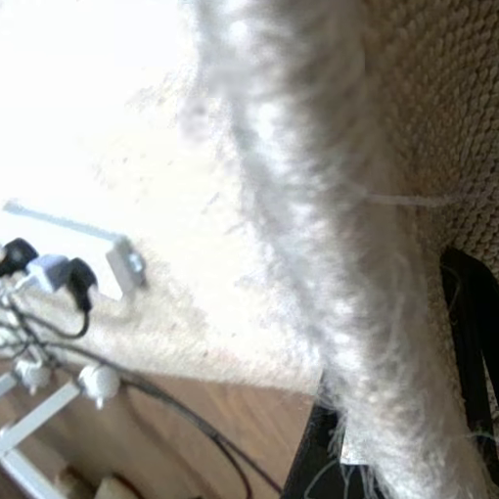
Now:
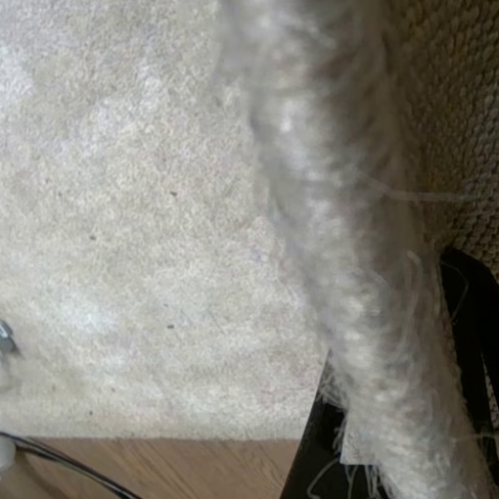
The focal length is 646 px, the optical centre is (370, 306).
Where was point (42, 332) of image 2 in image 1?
[175, 269]
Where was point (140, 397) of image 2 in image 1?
[259, 345]
